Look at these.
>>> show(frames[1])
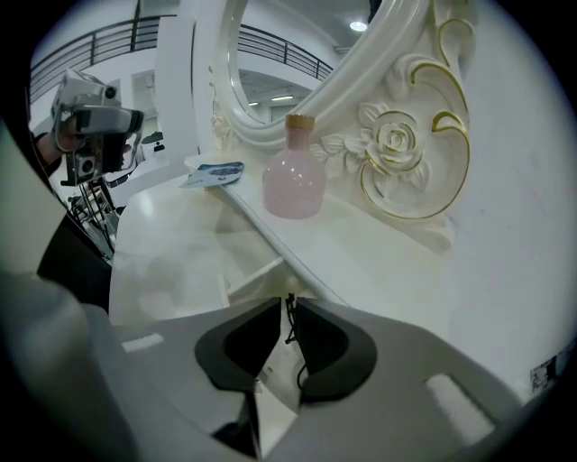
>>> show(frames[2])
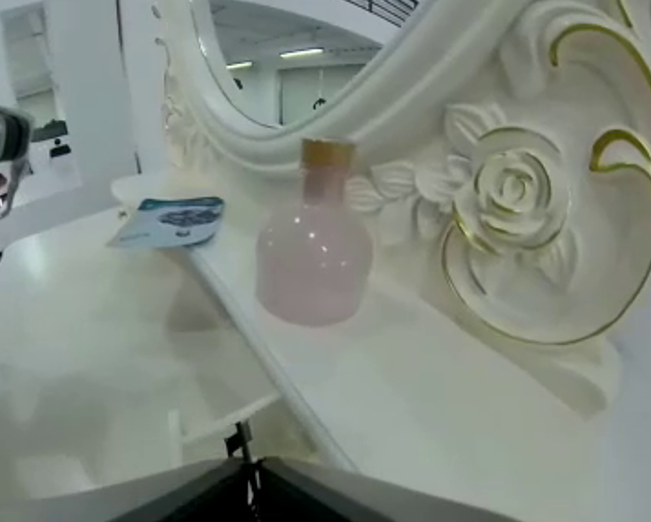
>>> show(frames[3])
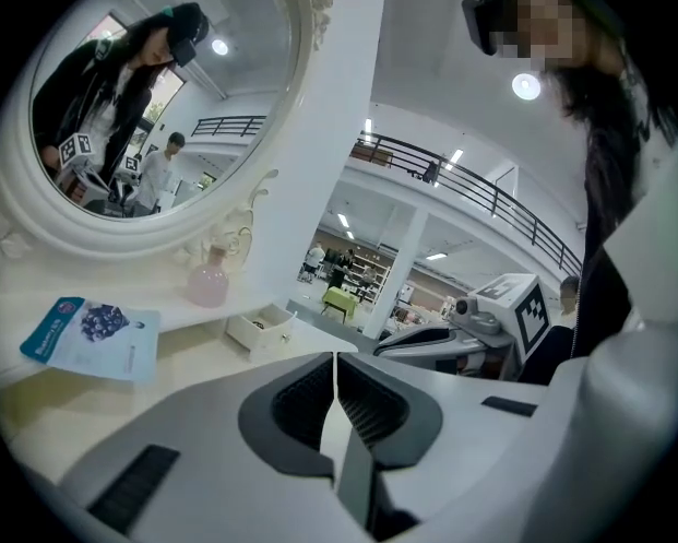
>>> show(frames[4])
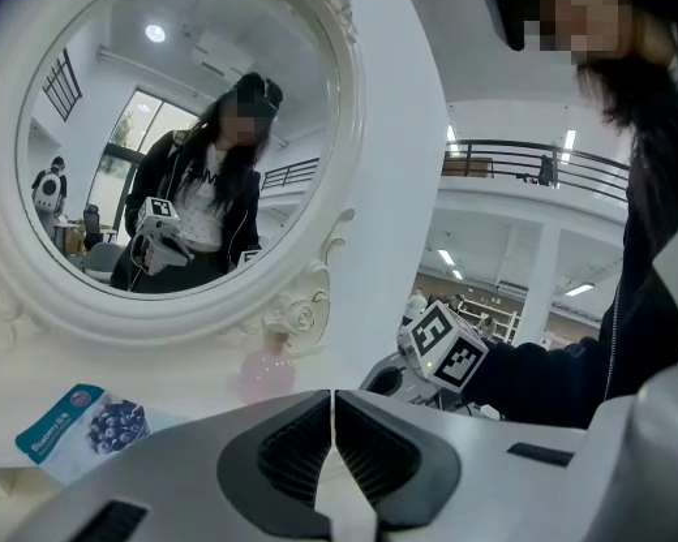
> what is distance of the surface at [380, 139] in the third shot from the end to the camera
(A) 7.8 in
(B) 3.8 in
A
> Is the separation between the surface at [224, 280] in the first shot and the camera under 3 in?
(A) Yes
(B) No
B
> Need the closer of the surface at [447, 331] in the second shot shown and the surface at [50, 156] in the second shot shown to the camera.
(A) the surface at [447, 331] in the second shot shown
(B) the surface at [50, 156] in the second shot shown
A
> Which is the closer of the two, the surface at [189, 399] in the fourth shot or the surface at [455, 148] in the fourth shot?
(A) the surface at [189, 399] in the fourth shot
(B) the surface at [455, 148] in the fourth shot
A
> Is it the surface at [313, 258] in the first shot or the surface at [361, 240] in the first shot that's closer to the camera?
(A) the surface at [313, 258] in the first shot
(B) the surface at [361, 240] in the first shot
A
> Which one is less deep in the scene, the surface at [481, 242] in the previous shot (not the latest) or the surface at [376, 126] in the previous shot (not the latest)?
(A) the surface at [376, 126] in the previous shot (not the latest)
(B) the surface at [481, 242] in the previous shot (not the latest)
B
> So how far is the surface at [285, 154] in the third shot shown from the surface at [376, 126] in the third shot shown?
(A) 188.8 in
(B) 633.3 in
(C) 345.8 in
A
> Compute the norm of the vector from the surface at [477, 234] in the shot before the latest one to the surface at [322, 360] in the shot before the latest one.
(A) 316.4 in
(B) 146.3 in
B
